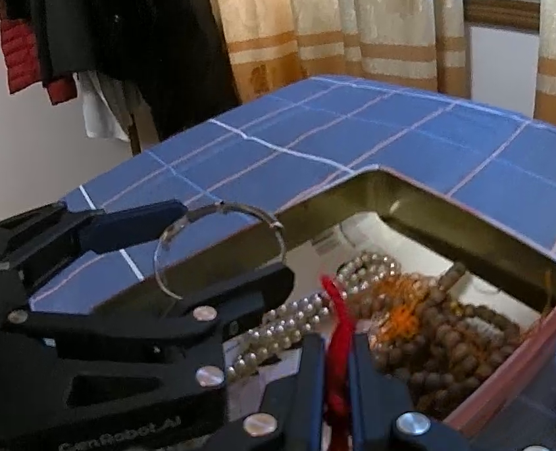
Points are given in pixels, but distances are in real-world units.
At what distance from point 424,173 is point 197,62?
2.807 ft

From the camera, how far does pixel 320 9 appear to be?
0.87m

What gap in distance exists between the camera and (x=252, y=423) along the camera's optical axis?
0.07 meters

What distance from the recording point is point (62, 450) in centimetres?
7.8

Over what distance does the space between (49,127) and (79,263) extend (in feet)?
3.47

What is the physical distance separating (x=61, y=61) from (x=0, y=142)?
0.47 metres

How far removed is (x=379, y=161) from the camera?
0.34 metres

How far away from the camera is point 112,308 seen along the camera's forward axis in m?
0.20

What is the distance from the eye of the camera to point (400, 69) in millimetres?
728

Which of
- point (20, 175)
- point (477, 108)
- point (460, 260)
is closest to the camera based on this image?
point (460, 260)

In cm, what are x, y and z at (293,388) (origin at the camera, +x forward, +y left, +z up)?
(8.4, -0.3, -3.6)

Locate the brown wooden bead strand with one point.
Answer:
(447, 335)

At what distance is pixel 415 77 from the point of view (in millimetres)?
715

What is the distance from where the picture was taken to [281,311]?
0.725ft

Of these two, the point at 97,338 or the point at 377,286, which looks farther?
the point at 377,286

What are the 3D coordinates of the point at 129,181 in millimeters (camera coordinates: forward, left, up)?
(419, 163, 48)

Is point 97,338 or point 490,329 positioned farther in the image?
point 490,329

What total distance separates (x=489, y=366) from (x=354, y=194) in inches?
5.73
